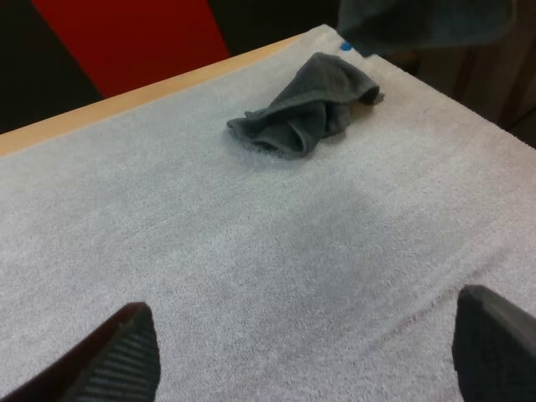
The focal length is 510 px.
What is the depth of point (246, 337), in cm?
45.4
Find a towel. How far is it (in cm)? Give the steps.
Position in the image: (310, 112)
Endpoints: (287, 86), (326, 136)
Apparent size = √((326 - 287)² + (136 - 86)²) = 63 px
Real size ≈ 8.1 cm
Distance from the camera = focal length · real size / apparent size = 510 · 8.1 / 63 = 65.6 cm
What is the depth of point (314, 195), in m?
0.601
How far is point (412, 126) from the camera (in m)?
0.727
